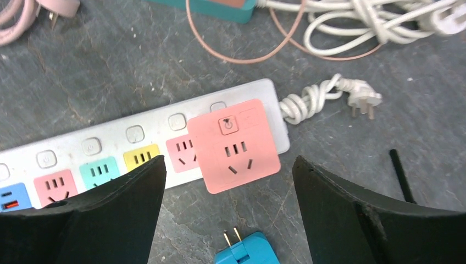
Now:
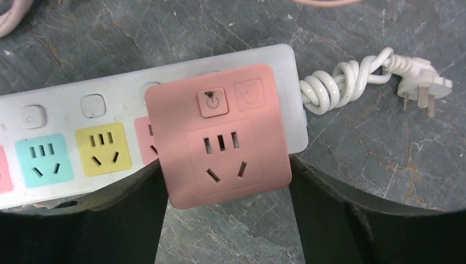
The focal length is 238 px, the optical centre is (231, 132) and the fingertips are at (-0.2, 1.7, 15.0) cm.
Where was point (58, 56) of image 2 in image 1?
[44, 65]
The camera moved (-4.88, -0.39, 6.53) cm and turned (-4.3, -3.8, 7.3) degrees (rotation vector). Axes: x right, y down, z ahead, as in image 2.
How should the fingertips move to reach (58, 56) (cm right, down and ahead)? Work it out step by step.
In image 1: (44, 65)
Lens distortion: small
Without the rotation = (44, 65) rotated by (4.3, 3.8, -7.3) degrees = (57, 72)
Parallax in y = 72 - 56 = 16 px
Pixels from centre = 72 - 132 = -60 px
Depth = (focal length · move down - pixels from centre · move ahead) / parallax = (238 · (-0.39) - (-60) · 6.53) / 16 = (-92.82 - (-391.8)) / 16 = 298.98 / 16 = 18.7 cm
Right of the camera ≈ -13.8 cm
Down from the camera ≈ -6.0 cm
Offset = (right, down, depth) - fingertips = (-13.8, -6.0, 18.7) - (-0.2, 1.7, 15.0) = (-13.6, -7.7, 3.7) cm
Would the fingertips close on that exact spot? no
